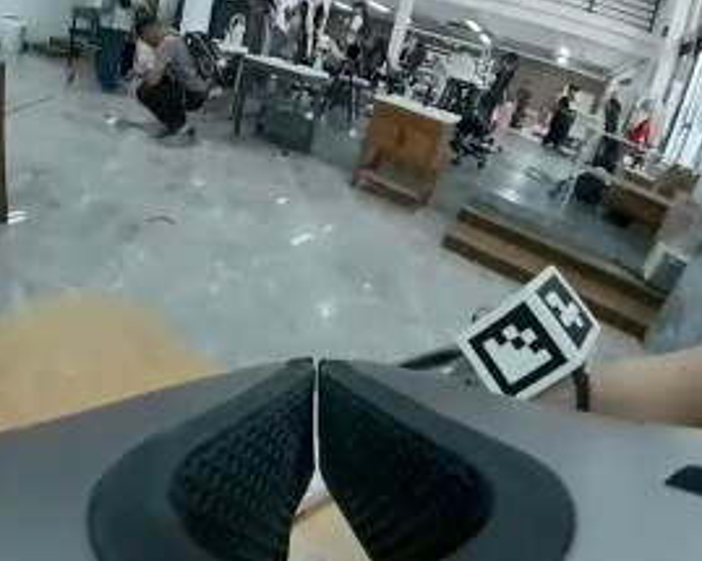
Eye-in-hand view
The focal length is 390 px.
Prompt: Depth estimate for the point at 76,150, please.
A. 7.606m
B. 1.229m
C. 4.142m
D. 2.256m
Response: D

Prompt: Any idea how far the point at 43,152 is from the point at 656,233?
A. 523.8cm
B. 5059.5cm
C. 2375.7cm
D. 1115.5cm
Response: A

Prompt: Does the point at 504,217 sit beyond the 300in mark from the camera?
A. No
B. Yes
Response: A

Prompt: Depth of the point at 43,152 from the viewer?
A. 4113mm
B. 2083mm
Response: B

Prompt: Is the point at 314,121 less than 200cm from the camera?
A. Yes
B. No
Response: B

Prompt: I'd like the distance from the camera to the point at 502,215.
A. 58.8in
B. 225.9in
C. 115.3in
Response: C

